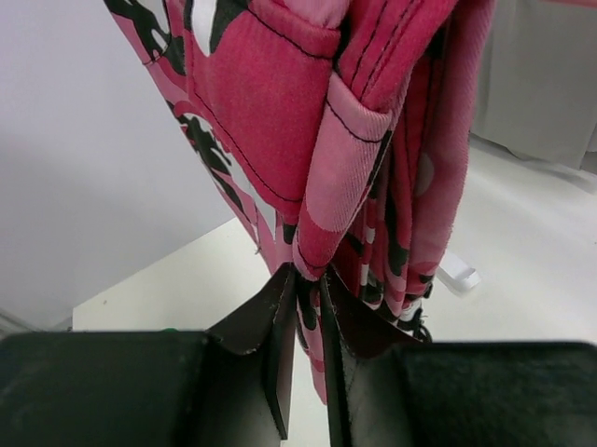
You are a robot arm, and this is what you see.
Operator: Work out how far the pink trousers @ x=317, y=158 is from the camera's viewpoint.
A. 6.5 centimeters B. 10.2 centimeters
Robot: B
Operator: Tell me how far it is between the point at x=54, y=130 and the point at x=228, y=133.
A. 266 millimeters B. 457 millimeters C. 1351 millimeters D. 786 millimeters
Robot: B
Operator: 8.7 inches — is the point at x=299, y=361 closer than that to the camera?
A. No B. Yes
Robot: A
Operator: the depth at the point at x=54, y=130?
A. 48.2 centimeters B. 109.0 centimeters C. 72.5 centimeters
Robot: A
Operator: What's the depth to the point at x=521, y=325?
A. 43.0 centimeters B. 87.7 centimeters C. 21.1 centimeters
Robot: A
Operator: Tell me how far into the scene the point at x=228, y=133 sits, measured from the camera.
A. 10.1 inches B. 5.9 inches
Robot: B
